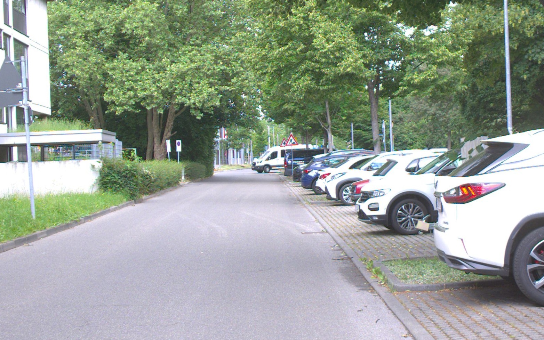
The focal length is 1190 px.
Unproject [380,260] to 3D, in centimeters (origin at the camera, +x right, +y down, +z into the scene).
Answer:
(157, 131, 1738)

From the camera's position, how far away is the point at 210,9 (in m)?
72.9

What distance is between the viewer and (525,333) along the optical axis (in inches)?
389

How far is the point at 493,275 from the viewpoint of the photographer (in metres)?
11.0

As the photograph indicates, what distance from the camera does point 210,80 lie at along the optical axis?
70.8 m

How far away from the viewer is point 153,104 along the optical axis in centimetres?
7004

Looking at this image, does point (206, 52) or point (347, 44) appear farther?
point (206, 52)

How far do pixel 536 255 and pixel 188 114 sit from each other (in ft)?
221

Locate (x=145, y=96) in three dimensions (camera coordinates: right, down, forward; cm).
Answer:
(-748, -432, 7049)

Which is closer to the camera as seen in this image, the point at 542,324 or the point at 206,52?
the point at 542,324

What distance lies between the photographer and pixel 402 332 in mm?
10661

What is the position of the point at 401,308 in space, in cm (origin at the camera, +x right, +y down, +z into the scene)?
(133, 140, 1216)

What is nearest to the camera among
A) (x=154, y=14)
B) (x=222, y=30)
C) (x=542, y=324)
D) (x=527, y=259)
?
(x=542, y=324)

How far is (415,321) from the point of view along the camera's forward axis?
11.1 metres

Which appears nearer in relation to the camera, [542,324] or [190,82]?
[542,324]

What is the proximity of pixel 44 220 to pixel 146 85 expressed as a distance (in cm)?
4676

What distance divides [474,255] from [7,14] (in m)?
34.2

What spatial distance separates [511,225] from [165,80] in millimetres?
60413

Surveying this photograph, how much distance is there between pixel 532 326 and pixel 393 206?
11.2 metres

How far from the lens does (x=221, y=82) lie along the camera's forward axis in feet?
234

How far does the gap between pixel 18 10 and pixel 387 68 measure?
16.6 metres

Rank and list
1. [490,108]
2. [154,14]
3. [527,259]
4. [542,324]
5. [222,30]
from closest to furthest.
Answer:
[542,324]
[527,259]
[490,108]
[154,14]
[222,30]

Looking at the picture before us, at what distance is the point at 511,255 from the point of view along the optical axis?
1100 cm
